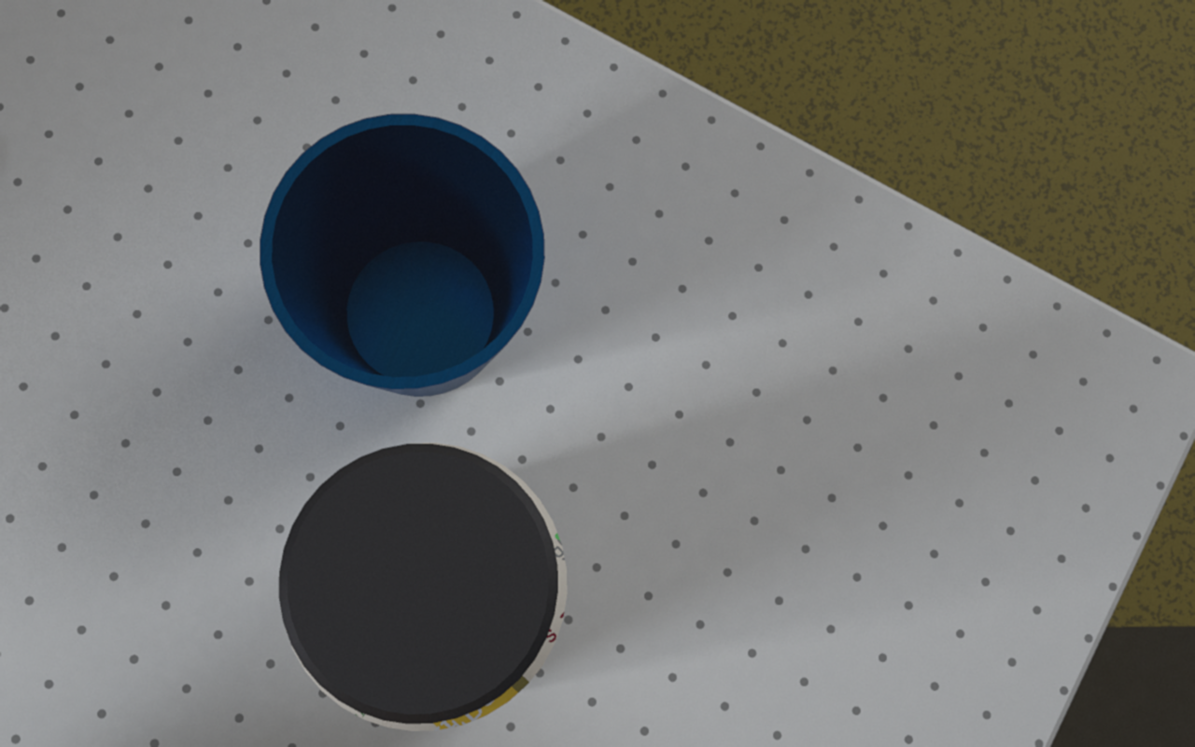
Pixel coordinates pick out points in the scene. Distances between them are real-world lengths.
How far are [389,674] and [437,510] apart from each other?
33 millimetres

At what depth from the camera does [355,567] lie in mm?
298

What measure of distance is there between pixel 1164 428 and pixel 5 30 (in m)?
0.37

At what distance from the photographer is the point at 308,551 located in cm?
29.8

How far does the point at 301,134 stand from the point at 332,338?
7.9cm

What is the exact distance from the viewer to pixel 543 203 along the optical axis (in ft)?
1.50

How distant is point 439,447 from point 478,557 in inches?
0.93

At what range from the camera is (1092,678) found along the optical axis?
0.93m

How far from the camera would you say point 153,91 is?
45.5cm

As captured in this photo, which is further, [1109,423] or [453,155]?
[1109,423]

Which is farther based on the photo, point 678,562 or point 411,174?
point 678,562

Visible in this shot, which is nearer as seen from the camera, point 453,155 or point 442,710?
point 442,710

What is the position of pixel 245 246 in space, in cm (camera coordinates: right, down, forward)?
(-10.4, -3.8, 44.9)

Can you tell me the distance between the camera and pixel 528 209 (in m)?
0.38

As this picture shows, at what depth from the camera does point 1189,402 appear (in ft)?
1.50

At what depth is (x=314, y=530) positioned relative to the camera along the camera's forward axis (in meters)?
0.30

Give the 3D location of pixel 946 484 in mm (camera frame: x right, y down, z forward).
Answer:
(103, 33, 449)

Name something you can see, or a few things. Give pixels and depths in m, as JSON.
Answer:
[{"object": "jar", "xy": [422, 586], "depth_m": 0.298}]
